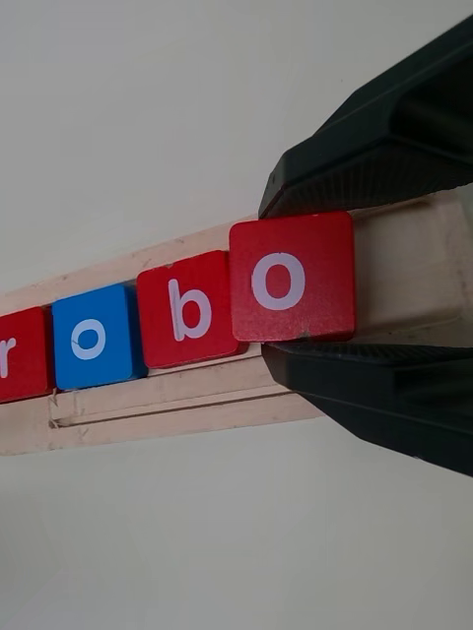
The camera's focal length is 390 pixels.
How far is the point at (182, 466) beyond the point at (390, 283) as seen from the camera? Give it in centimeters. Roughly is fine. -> 3 cm.
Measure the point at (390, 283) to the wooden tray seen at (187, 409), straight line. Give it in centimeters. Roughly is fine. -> 7 cm.
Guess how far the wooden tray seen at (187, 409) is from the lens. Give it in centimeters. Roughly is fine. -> 12 cm.
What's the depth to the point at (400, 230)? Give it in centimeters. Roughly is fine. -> 9 cm.
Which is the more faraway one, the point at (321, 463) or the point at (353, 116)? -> The point at (321, 463).
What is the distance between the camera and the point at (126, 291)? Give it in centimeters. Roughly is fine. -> 13 cm.
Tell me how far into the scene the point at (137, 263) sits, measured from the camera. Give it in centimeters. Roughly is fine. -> 13 cm.
